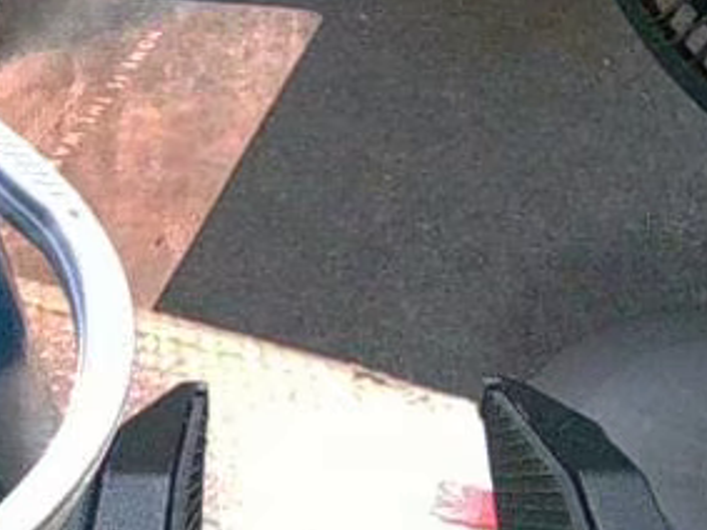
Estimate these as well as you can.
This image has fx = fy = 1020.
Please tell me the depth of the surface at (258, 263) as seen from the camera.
79.6 cm.
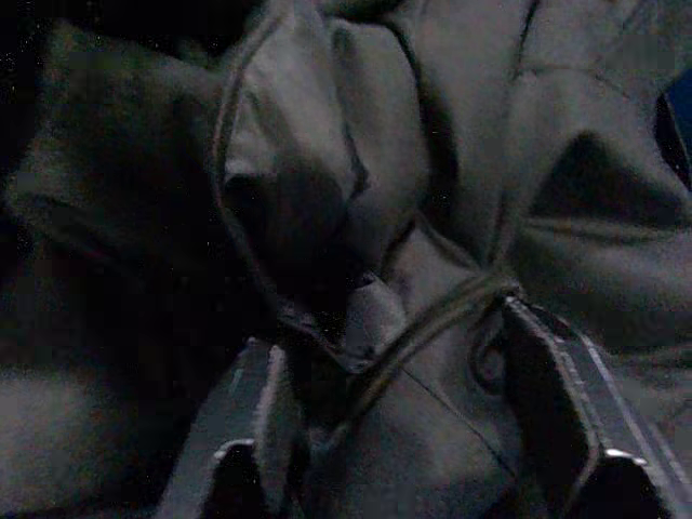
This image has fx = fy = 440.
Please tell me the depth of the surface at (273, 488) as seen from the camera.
7.5 cm.
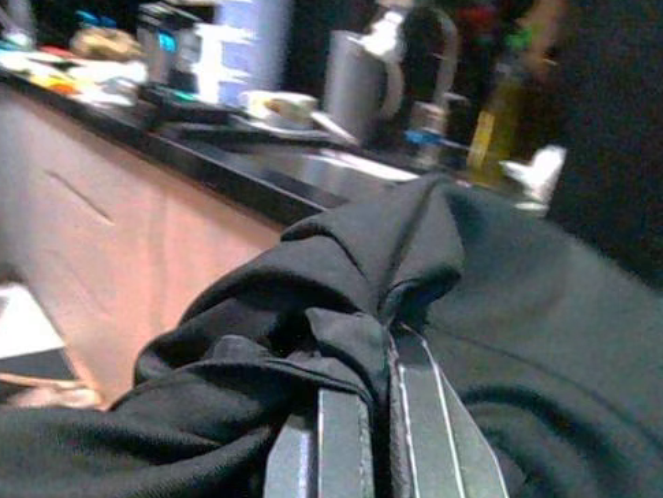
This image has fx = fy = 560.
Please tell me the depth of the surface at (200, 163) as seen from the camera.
83.4 cm.
